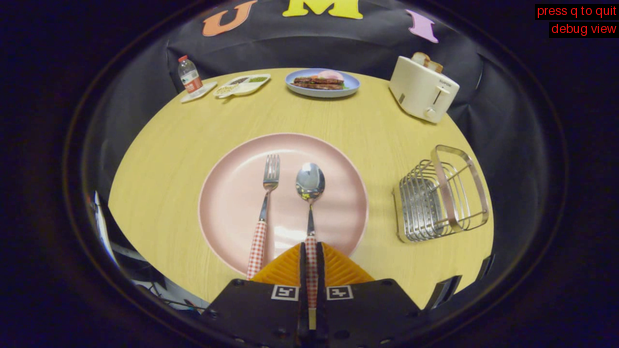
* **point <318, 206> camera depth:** 17.7 centimeters
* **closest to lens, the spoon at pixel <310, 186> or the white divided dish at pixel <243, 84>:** the spoon
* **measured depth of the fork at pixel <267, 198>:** 17.5 centimeters
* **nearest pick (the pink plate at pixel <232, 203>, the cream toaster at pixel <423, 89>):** the pink plate
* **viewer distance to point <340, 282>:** 7.3 centimeters
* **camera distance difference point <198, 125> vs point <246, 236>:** 11.3 centimeters
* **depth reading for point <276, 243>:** 14.9 centimeters
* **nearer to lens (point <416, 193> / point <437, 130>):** point <416, 193>
